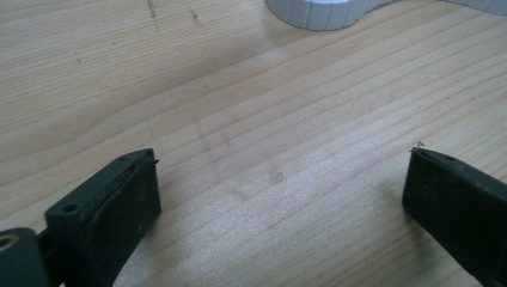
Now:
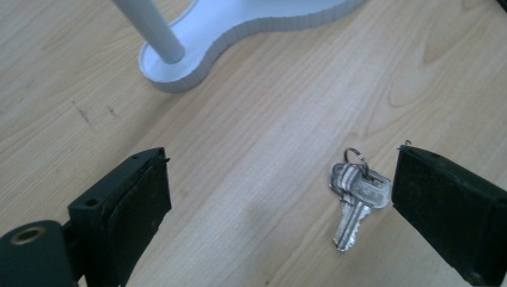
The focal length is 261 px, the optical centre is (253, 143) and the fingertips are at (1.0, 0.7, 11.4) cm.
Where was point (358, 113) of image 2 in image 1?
out of view
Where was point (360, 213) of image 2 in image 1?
out of view
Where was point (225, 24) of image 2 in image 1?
out of view
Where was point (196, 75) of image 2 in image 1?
[347, 13]
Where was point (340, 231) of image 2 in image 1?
out of view
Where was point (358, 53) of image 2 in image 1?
out of view
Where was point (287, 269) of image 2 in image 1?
out of view
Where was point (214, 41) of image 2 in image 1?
out of view
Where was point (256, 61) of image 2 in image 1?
[434, 32]
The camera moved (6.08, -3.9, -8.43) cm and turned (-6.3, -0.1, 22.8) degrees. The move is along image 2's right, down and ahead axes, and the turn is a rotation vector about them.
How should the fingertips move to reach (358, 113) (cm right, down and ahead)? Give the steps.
Match in image 1: out of view, so can't triangulate
Depth by eye ≈ 18.4 cm
Right of the camera = (x - centre x) × depth / focal length = (358 - 253) × 18.4 / 261 = 7.4 cm
Down from the camera = (y - centre y) × depth / focal length = (113 - 143) × 18.4 / 261 = -2.1 cm
Offset = (right, down, depth) - fingertips = (7.4, -2.1, 18.4) - (1.0, 0.7, 11.4) = (6.4, -2.8, 7.0) cm
Between the fingers? no
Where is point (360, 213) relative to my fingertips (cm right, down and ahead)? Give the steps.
Match in image 1: out of view, so can't triangulate
Depth by eye ≈ 15.5 cm
Right of the camera = (x - centre x) × depth / focal length = (360 - 253) × 15.5 / 261 = 6.4 cm
Down from the camera = (y - centre y) × depth / focal length = (213 - 143) × 15.5 / 261 = 4.2 cm
Offset = (right, down, depth) - fingertips = (6.4, 4.2, 15.5) - (1.0, 0.7, 11.4) = (5.4, 3.5, 4.1) cm
Between the fingers? no
